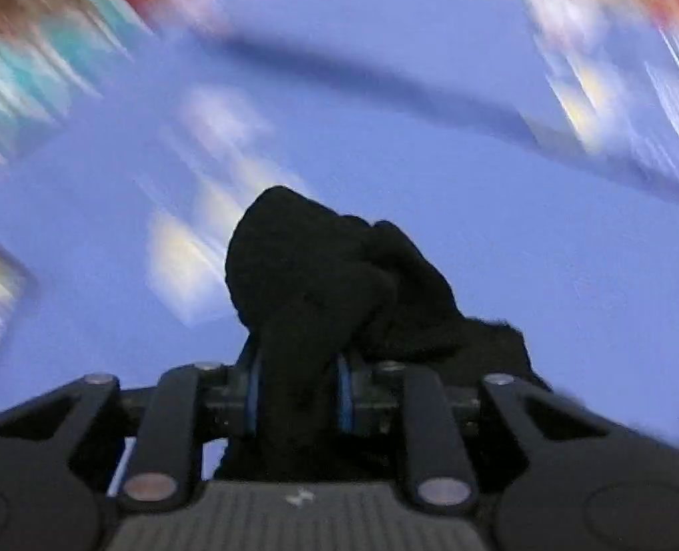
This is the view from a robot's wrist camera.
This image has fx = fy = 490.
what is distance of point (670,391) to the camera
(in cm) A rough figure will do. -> 23 centimetres
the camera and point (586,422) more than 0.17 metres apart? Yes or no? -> No
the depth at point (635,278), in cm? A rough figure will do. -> 28 centimetres
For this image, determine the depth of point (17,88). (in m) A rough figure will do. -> 0.57 metres
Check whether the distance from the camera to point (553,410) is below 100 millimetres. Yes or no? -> Yes
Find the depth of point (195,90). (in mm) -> 527 millimetres
